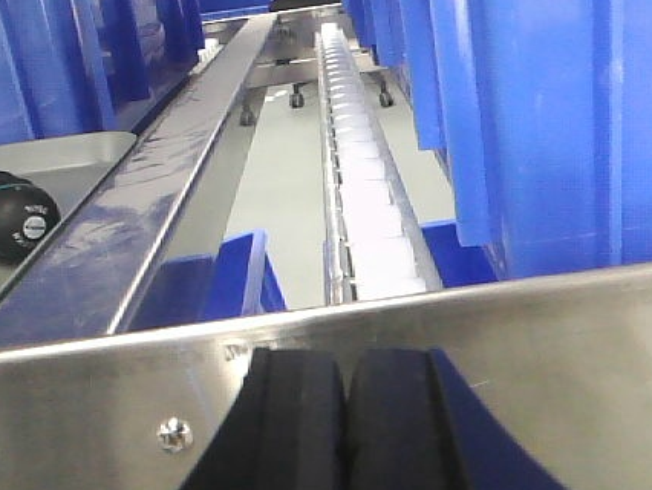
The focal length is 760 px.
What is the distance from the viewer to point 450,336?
191 millimetres

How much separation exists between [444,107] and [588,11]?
7.6 cm

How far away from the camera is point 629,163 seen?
20.5 centimetres

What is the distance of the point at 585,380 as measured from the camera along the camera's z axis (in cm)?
19.4

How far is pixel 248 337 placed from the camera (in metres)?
0.191

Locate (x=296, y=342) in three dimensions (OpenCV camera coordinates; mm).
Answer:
(-7, 24, 193)

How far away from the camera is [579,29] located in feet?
0.593

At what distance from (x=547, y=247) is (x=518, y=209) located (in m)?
0.014

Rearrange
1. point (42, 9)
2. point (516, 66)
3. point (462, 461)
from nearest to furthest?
point (462, 461) < point (516, 66) < point (42, 9)

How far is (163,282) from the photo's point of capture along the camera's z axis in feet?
0.802

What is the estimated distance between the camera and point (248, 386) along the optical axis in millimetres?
99

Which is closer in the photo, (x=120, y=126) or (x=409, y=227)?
(x=409, y=227)

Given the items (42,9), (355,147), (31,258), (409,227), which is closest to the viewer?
(31,258)

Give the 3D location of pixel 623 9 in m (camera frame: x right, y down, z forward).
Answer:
(0.071, -0.056, 0.176)

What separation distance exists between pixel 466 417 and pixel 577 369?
0.114m

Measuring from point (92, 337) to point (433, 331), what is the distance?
3.38 inches

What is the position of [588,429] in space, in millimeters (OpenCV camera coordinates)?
(67, 47, 194)

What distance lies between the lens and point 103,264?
0.759ft

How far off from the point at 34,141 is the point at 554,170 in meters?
0.310

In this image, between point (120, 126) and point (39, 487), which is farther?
point (120, 126)

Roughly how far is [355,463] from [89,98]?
38.6 centimetres

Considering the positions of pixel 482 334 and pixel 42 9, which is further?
pixel 42 9

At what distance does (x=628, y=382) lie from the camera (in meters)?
0.193
